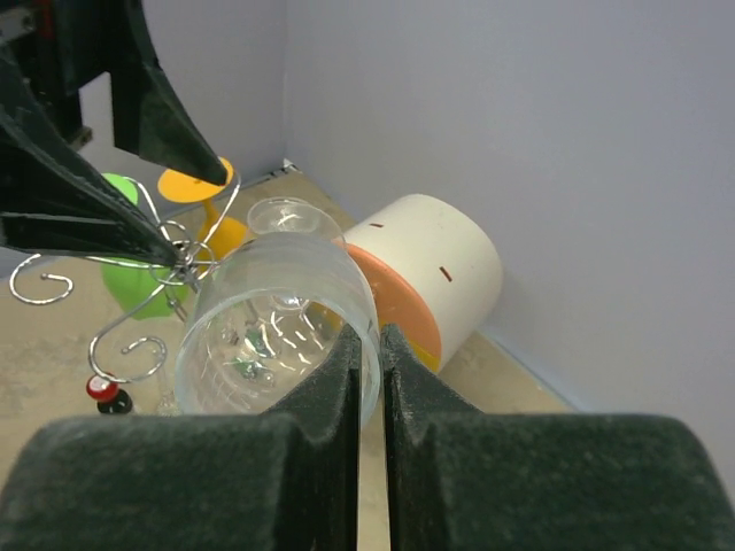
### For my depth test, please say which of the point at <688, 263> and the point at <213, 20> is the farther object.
The point at <213, 20>

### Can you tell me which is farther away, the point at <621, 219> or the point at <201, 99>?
The point at <201, 99>

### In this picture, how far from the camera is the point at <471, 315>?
About 0.599 m

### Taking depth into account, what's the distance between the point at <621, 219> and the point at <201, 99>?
About 0.737 m

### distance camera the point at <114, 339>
About 0.702 m

